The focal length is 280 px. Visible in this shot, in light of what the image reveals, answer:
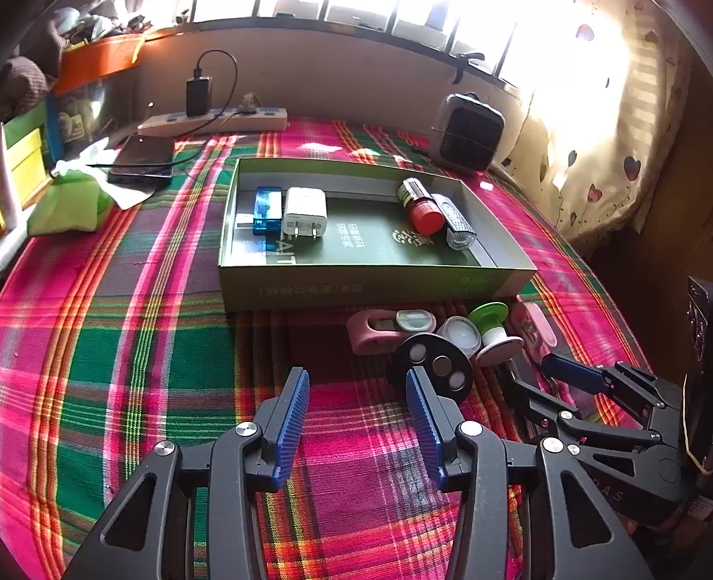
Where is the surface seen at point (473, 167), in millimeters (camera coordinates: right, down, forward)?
(198, -210, 421)

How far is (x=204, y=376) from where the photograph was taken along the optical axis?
0.409 ft

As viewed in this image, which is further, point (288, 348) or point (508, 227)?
point (508, 227)

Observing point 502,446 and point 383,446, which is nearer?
point 502,446

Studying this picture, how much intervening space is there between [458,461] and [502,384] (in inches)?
4.69

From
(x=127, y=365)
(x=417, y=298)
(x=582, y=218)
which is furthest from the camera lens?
(x=582, y=218)

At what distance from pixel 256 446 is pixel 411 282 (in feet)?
0.43

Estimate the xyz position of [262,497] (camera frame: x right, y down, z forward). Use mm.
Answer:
(-41, 89, 94)

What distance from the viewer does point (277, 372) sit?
13.7cm

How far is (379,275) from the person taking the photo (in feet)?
0.53

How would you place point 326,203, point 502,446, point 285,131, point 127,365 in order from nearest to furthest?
point 502,446
point 127,365
point 326,203
point 285,131

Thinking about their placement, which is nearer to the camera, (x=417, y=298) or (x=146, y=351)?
(x=146, y=351)

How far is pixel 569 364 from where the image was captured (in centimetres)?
15.6

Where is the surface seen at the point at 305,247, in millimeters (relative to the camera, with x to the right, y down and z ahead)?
(-38, -31, 203)

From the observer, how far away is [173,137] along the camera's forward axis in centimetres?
32.2

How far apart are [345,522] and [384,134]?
57.2 cm

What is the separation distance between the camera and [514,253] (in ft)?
0.76

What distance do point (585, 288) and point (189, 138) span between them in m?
0.61

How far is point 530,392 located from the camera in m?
0.14

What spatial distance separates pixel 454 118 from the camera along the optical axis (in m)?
0.37

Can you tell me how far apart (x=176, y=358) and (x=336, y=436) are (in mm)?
94

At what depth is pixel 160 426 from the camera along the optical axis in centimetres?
10.0

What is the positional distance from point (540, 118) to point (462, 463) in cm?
77.3
